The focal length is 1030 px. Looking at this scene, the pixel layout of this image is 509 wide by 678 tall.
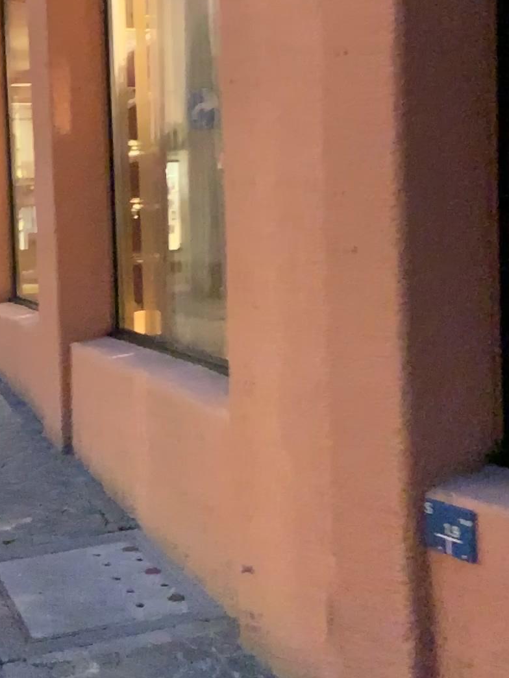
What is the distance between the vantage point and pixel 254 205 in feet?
9.29

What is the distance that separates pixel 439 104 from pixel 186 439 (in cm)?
172

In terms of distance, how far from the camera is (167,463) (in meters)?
3.86

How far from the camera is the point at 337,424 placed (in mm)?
2467

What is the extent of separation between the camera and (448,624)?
2.35 m

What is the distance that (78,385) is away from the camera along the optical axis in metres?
5.01

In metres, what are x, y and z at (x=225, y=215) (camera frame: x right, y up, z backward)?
(-0.08, 0.36, -2.97)

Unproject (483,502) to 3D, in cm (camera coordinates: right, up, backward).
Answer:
(49, -35, -224)

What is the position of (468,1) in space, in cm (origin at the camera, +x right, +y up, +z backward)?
(49, 78, -234)

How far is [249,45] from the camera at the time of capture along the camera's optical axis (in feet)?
9.08

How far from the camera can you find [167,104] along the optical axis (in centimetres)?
477

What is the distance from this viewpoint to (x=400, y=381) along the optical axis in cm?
233

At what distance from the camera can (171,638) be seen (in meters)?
3.17

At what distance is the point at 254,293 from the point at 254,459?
18.8 inches
